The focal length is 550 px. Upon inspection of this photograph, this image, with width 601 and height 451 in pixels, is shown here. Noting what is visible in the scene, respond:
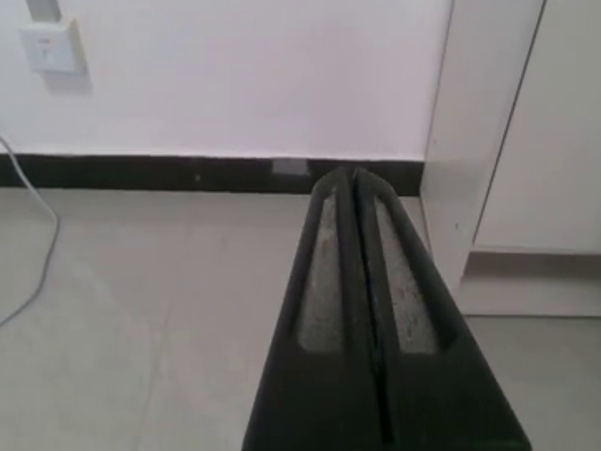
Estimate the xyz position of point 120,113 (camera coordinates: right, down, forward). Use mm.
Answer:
(-303, -186, 908)

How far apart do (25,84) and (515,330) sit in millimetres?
857

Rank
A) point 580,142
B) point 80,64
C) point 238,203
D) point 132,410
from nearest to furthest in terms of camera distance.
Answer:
1. point 580,142
2. point 132,410
3. point 80,64
4. point 238,203

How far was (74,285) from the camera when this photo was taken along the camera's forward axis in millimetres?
849

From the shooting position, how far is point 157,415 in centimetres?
71.0

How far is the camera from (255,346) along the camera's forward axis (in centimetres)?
78.1

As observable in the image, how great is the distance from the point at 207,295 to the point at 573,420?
21.35 inches

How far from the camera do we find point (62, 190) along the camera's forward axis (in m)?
0.995

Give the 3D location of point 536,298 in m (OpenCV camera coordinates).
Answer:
(0.361, 0.113, 0.838)

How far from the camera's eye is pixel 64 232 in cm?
92.6

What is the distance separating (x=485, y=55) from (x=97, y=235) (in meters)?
0.667

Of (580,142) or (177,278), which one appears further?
(177,278)

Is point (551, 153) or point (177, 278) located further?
point (177, 278)

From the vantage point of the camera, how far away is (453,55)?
780 millimetres

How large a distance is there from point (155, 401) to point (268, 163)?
440 millimetres

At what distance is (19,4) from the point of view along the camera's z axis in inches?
31.03

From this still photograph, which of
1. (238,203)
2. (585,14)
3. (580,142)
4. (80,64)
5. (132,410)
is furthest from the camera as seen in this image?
(238,203)

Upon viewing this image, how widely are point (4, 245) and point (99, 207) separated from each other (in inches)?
6.36

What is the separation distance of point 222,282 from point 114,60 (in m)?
0.386

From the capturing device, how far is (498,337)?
0.812 metres

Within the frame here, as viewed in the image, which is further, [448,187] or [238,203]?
[238,203]

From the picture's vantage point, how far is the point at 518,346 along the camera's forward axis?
802 millimetres

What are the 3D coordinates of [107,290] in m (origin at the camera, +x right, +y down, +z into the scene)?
(-0.300, 0.100, 0.843)
